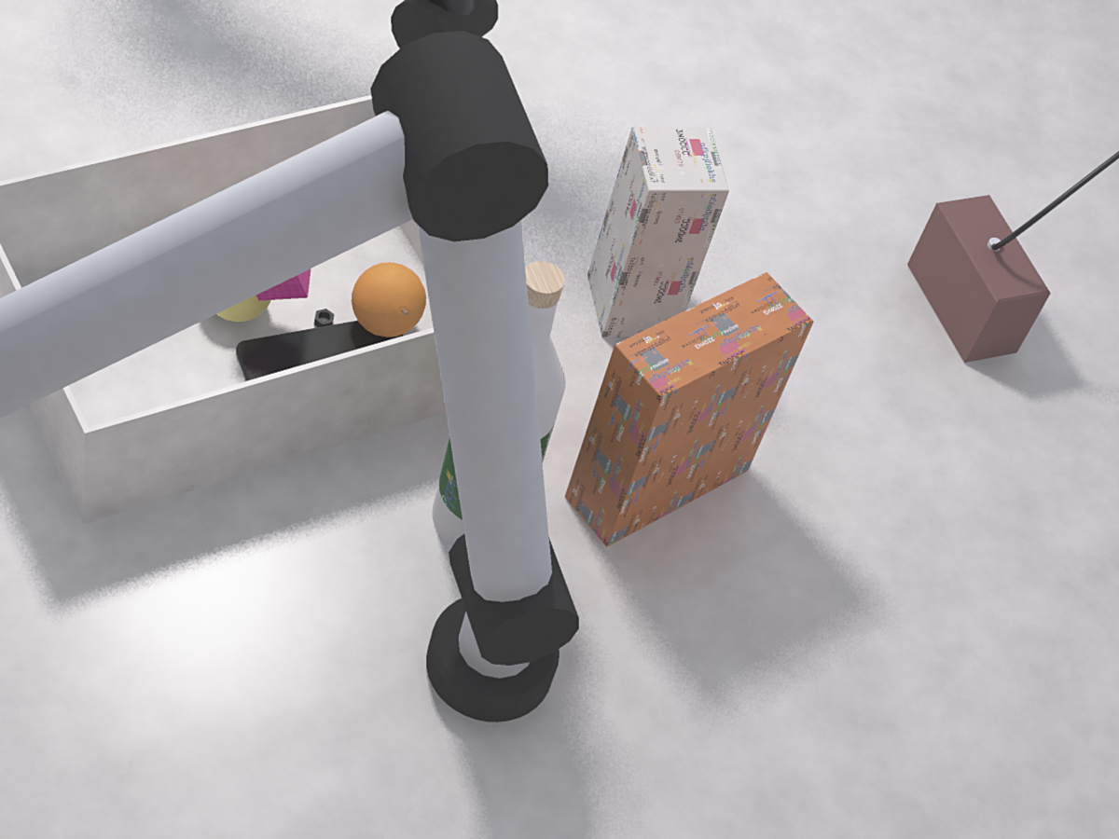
Quick sanity check: the nut at (325, 315) more than 3 ft out from the camera?
yes
What's the distance to the box at (656, 227) from the camera position in feet?
I'd say 5.8 ft.
Find the distance between the spot at (360, 173) and the camera. Answer in feet.
Looks like 3.6 ft.
Quick one: the spot at (1047, 553) nearer the lens than the spot at (104, 433)?
no
what depth is the spot at (506, 749) at
Answer in feet.
I'd estimate 5.2 ft.
How far is the spot at (518, 74) from where the picture was taken in feet?
It's 6.7 ft away.
Estimate how far from the lens the spot at (306, 294) is. Answer in feet.
5.7 ft.
